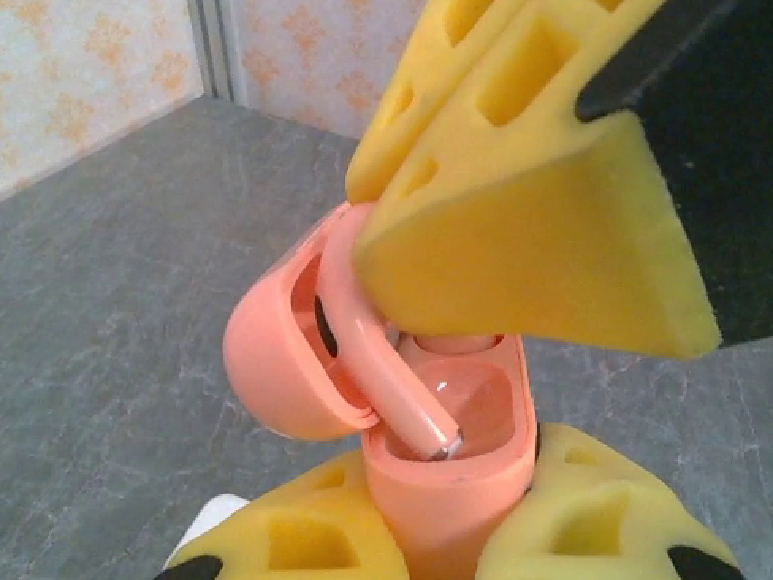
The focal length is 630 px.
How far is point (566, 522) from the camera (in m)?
0.069
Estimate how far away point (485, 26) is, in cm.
6.9
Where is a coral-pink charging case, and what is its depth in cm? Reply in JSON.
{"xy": [450, 506], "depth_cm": 6.8}
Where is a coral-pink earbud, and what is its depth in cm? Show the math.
Pixel: (385, 363)
Opposite edges: (333, 233), (425, 458)
Size in pixels = √((425 - 333)² + (458 - 233)²) = 243 px
Physical size ≈ 2.9 cm
Depth = focal length · physical size / size in pixels = 630 · 2.9 / 243 = 7.5 cm
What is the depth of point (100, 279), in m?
0.510
